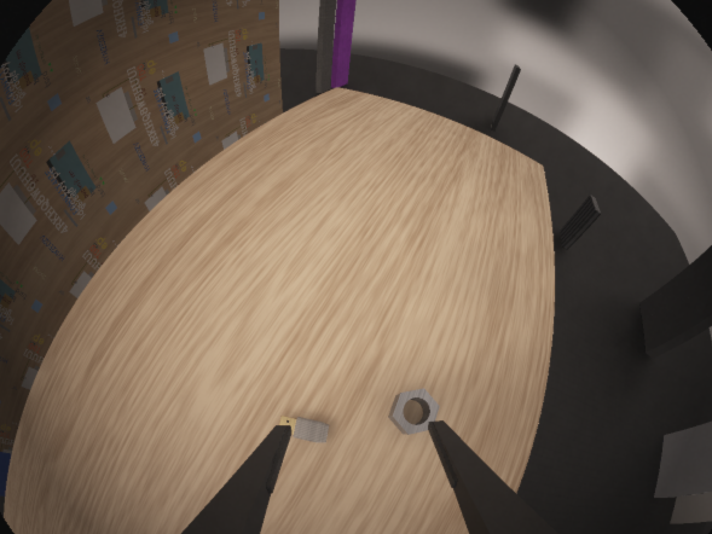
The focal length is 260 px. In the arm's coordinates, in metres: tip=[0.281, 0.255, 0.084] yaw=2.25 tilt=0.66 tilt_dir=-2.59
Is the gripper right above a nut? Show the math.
Nut: at (426, 405)
Spot straight below the gripper: (349, 427)
Error right in the picture ≈ 0.058 m
Error up in the picture ≈ 0.015 m
Picture right, in the arm's axes = (cos(yaw), sin(yaw)) = (cos(2.25), sin(2.25)) = (-0.628, 0.778)
Picture up, in the arm's axes = (-sin(yaw), cos(yaw)) = (-0.778, -0.628)
Move = error right · picture right + error up · picture up = 0.058 · (-0.628, 0.778) + 0.015 · (-0.778, -0.628) = (-0.048, 0.036) m
Goal = tip + move = (0.281, 0.255) + (-0.048, 0.036) = (0.233, 0.291) m
Length of the move = √((-0.048)² + 0.036²) = 0.060 m
Lined up (within 0.02 m)? 0.060 ≥ 0.02, so no
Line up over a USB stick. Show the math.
USB stick: at (307, 429)
Spot straight below the gripper: (349, 427)
Error right in the picture ≈ -0.030 m
Error up in the picture ≈ -0.001 m
Picture right, in the arm's axes = (cos(yaw), sin(yaw)) = (cos(2.25), sin(2.25)) = (-0.628, 0.778)
Picture up, in the arm's axes = (-sin(yaw), cos(yaw)) = (-0.778, -0.628)
Move = error right · picture right + error up · picture up = -0.030 · (-0.628, 0.778) + (-0.001) · (-0.778, -0.628) = (0.020, -0.023) m
Goal = tip + move = (0.281, 0.255) + (0.020, -0.023) = (0.301, 0.232) m
Length of the move = √(0.020² + (-0.023)²) = 0.030 m
Lined up before moving (within 0.02 m)? 0.030 ≥ 0.02, so no
